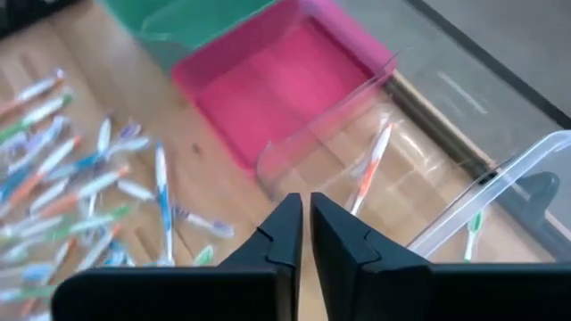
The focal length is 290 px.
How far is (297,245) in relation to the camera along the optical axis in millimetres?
72

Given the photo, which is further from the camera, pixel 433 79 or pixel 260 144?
pixel 433 79

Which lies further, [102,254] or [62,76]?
[62,76]

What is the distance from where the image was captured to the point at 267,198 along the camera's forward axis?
0.39m

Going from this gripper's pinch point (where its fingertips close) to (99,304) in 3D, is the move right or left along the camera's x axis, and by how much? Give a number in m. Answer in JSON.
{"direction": "left", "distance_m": 0.033}

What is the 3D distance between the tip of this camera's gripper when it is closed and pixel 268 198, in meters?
0.28

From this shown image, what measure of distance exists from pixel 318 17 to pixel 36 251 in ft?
1.69

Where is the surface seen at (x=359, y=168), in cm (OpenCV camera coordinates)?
(10.5, 1.3, 40.2)

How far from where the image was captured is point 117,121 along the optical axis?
0.43 m

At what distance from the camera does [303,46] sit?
0.47 metres

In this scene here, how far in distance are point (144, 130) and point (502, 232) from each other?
20.02 inches

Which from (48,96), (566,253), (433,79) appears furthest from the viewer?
(433,79)

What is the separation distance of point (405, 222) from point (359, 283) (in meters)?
0.35

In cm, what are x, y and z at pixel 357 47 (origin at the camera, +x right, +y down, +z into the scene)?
(11.1, -16.7, 43.3)

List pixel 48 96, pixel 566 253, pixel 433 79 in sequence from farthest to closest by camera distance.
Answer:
pixel 433 79
pixel 48 96
pixel 566 253

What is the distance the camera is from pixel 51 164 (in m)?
0.40

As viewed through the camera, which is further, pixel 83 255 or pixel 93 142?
pixel 93 142

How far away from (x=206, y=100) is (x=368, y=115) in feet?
0.80

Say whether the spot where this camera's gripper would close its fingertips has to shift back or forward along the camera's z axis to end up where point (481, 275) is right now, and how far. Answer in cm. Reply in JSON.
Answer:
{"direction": "back", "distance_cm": 7.4}

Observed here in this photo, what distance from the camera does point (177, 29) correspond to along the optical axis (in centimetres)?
48.1

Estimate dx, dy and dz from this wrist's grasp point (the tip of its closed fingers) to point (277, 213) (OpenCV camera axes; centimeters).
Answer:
(-1.2, -0.3, -2.4)

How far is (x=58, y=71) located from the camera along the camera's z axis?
1.500ft

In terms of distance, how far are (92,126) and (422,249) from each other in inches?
17.92

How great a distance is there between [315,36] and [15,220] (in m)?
0.50

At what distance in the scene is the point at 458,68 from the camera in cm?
147.2

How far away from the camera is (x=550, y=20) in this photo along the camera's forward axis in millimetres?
1566

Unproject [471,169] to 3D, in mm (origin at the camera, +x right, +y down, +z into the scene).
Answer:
(257, 15, 394)
